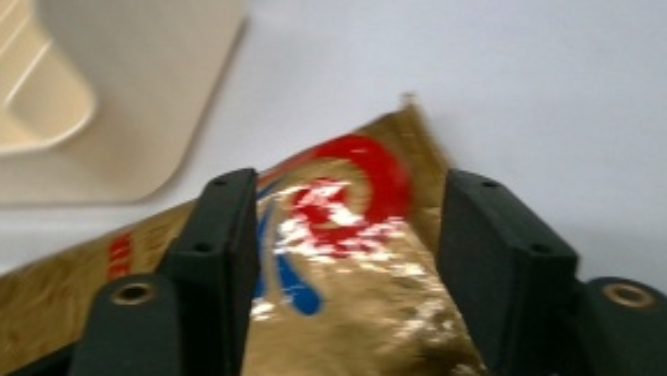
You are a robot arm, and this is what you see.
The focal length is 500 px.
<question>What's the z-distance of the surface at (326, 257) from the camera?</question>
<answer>Approx. 5.3 inches</answer>
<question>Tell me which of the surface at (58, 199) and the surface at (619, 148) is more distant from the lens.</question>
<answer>The surface at (58, 199)</answer>
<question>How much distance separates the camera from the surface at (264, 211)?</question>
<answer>Approx. 5.8 inches</answer>
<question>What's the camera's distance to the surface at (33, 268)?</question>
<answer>Approx. 6.6 inches</answer>
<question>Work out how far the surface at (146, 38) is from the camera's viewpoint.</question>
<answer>Approx. 7.2 inches</answer>
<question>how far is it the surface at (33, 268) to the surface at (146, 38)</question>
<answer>Approx. 3.6 inches</answer>
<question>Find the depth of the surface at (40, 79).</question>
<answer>Approx. 7.0 inches</answer>
